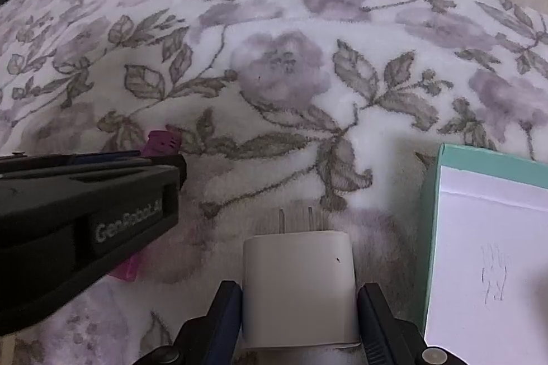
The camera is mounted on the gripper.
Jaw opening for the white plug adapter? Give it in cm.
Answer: 4 cm
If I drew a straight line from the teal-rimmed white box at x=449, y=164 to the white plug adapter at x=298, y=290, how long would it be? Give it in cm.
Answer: 9 cm
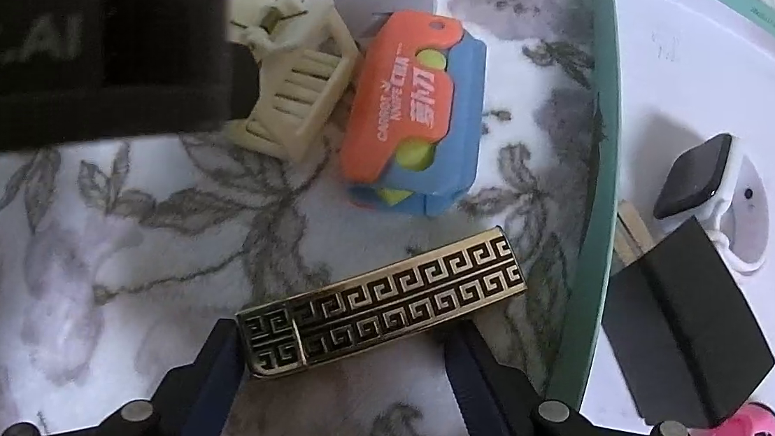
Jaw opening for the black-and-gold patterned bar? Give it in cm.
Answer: 2 cm
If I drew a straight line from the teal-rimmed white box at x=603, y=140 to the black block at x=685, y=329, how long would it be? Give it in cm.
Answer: 7 cm
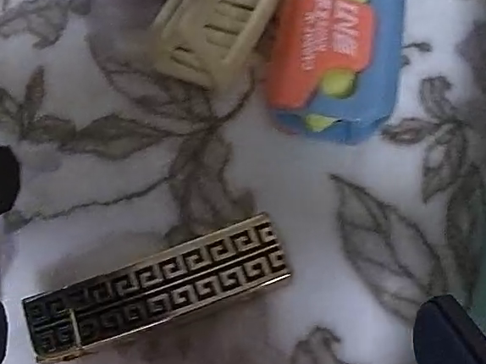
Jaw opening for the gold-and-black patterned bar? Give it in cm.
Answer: 2 cm
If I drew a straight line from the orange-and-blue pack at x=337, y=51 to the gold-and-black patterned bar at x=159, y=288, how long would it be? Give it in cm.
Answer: 9 cm
